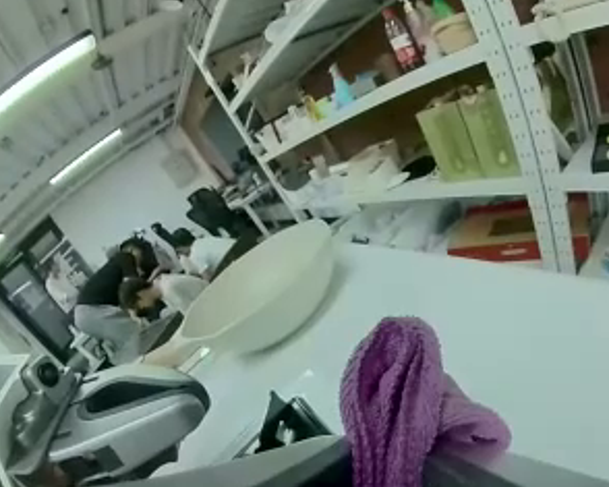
[request] Estimate the true distance between the cloth located at 392,459 and the spot at 440,193.
a: 47.7 inches
b: 115.8 inches
c: 74.3 inches
d: 30.6 inches
[reply] a
[request] Range to the cloth located at 392,459?
a: 3.0 inches
b: 4.5 inches
[reply] a
[request] Please report the distance between the lens and the spot at 404,407.
a: 1.6 inches
b: 13.2 inches
c: 3.3 inches
d: 6.6 inches
[reply] c
